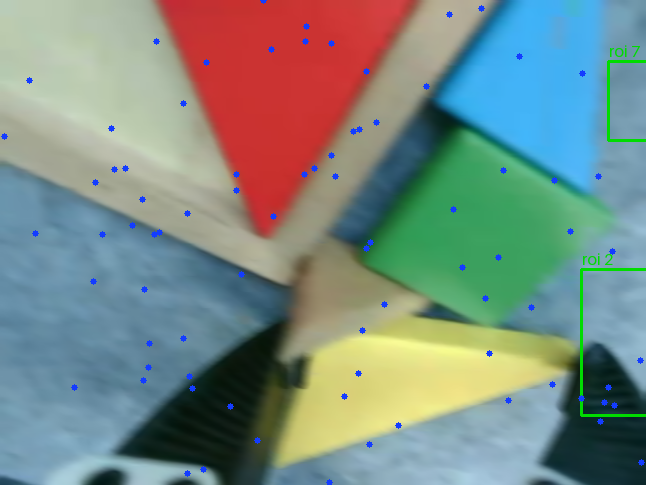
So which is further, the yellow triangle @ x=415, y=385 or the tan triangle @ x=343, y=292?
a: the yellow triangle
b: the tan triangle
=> a
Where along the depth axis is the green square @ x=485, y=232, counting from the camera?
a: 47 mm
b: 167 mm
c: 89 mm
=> c
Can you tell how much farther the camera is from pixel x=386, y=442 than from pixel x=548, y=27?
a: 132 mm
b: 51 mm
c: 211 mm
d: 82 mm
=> d
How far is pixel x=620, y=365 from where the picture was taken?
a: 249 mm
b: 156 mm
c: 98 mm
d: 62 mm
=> c
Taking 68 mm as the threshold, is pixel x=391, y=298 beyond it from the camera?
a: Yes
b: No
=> a
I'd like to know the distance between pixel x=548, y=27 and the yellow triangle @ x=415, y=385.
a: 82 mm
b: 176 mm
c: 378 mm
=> a
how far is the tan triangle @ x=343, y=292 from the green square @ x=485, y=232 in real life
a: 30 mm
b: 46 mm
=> a
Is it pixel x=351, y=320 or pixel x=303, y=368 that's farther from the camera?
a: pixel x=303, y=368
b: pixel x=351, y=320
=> a
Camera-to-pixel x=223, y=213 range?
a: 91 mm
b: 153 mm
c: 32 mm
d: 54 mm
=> a
